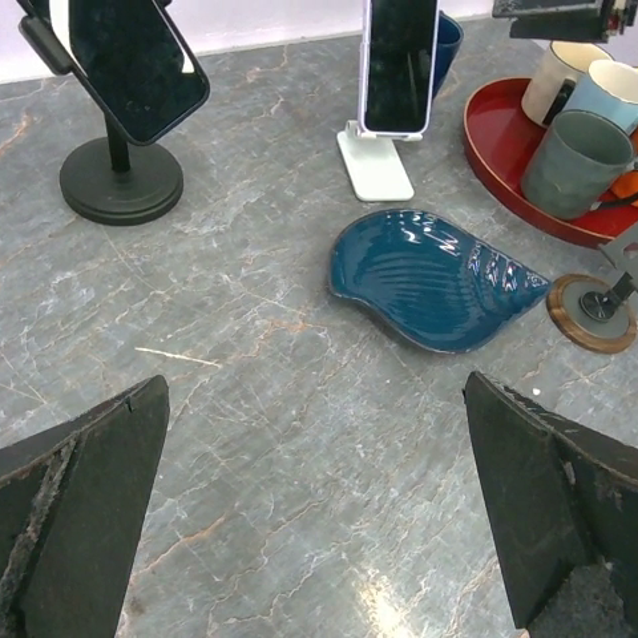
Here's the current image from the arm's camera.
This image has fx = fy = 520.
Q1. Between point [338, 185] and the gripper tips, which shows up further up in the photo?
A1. point [338, 185]

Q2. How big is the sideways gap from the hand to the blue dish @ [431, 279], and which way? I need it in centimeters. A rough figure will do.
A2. right: 11 cm

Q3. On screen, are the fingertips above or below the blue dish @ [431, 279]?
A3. below

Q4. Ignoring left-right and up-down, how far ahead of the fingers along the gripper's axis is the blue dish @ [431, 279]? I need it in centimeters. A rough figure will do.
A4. ~27 cm

